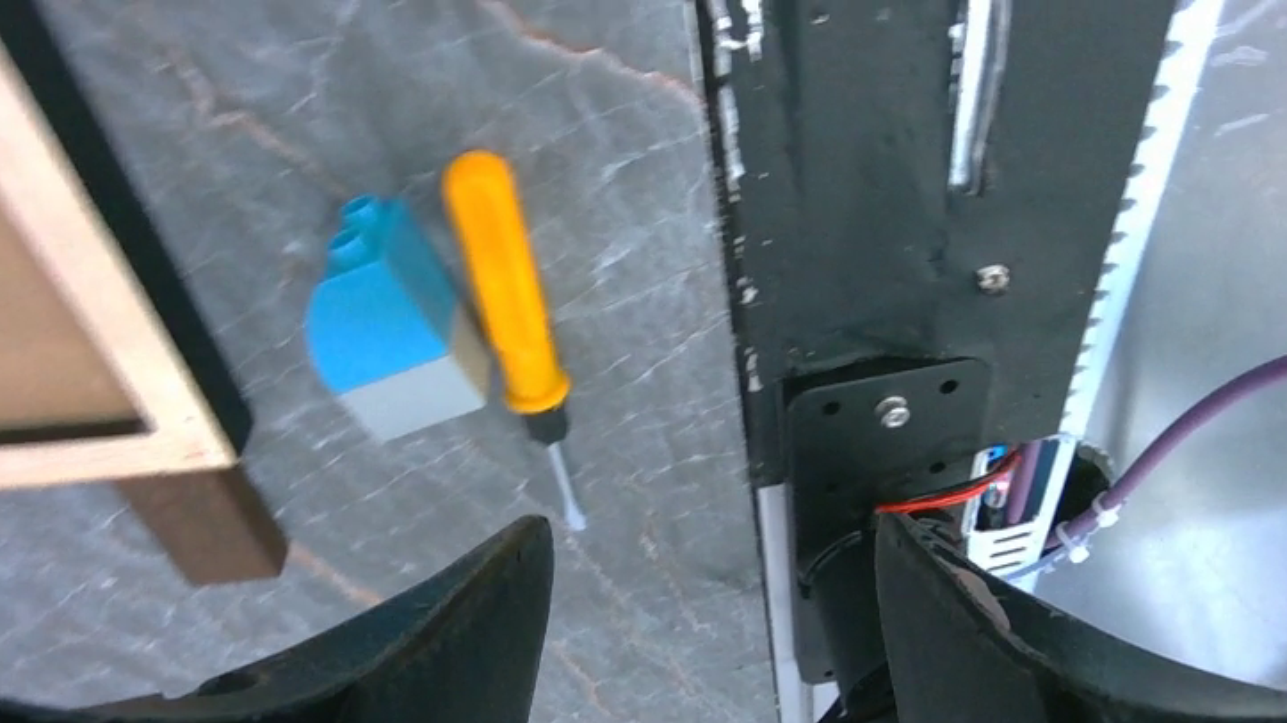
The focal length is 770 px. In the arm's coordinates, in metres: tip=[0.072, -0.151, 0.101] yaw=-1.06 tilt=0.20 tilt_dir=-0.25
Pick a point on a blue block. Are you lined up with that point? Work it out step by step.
Blue block: at (381, 330)
Where the gripper would land: (665, 269)
Error right in the picture ≈ -0.070 m
Error up in the picture ≈ 0.008 m (measured in the arm's xy plane; from this camera angle, the point appears below the landing spot)
Picture right, in the arm's axes = (cos(yaw), sin(yaw)) = (cos(-1.06), sin(-1.06)) = (0.489, -0.872)
Picture up, in the arm's axes = (-sin(yaw), cos(yaw)) = (0.872, 0.489)
Move = error right × picture right + error up × picture up = -0.070 × (0.489, -0.872) + 0.008 × (0.872, 0.489) = (-0.027, 0.065) m
Goal = tip + move = (0.072, -0.151) + (-0.027, 0.065) = (0.045, -0.086) m
Length of the move = √((-0.027)² + 0.065²) = 0.070 m
Lined up (within 0.02 m)? 0.070 ≥ 0.02, so no
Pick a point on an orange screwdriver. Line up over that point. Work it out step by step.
Orange screwdriver: at (506, 330)
Where the gripper would land: (665, 269)
Error right in the picture ≈ -0.044 m
Error up in the picture ≈ -0.004 m
Picture right, in the arm's axes = (cos(yaw), sin(yaw)) = (cos(-1.06), sin(-1.06)) = (0.489, -0.872)
Picture up, in the arm's axes = (-sin(yaw), cos(yaw)) = (0.872, 0.489)
Move = error right × picture right + error up × picture up = -0.044 × (0.489, -0.872) + (-0.004) × (0.872, 0.489) = (-0.025, 0.036) m
Goal = tip + move = (0.072, -0.151) + (-0.025, 0.036) = (0.047, -0.115) m
Length of the move = √((-0.025)² + 0.036²) = 0.044 m
Lined up before the move (within 0.02 m)? 0.044 ≥ 0.02, so no
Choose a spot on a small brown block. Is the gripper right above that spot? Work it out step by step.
Small brown block: at (203, 526)
Where the gripper would land: (665, 269)
Error right in the picture ≈ -0.151 m
Error up in the picture ≈ -0.070 m
Picture right, in the arm's axes = (cos(yaw), sin(yaw)) = (cos(-1.06), sin(-1.06)) = (0.489, -0.872)
Picture up, in the arm's axes = (-sin(yaw), cos(yaw)) = (0.872, 0.489)
Move = error right × picture right + error up × picture up = -0.151 × (0.489, -0.872) + (-0.070) × (0.872, 0.489) = (-0.135, 0.097) m
Goal = tip + move = (0.072, -0.151) + (-0.135, 0.097) = (-0.063, -0.054) m
Length of the move = √((-0.135)² + 0.097²) = 0.166 m
Lined up (within 0.02 m)? 0.166 ≥ 0.02, so no
